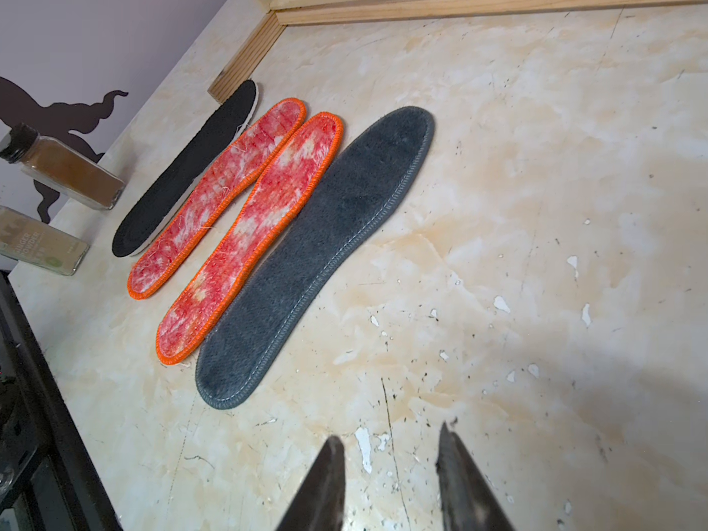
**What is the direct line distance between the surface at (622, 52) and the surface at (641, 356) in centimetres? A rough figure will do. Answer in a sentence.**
My estimate is 19 cm.

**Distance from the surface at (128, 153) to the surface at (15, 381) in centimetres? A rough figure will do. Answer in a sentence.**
I'd say 30 cm.

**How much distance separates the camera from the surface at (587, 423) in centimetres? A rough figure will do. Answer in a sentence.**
It's about 14 cm away.

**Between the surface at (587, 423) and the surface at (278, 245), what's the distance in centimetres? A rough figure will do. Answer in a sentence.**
It's about 24 cm.

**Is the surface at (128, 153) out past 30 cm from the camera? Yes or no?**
yes

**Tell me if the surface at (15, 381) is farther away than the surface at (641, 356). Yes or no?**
yes

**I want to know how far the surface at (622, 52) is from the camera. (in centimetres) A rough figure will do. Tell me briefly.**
20 cm from the camera.

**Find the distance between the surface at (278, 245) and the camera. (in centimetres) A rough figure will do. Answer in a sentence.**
The surface at (278, 245) sits about 29 cm away.

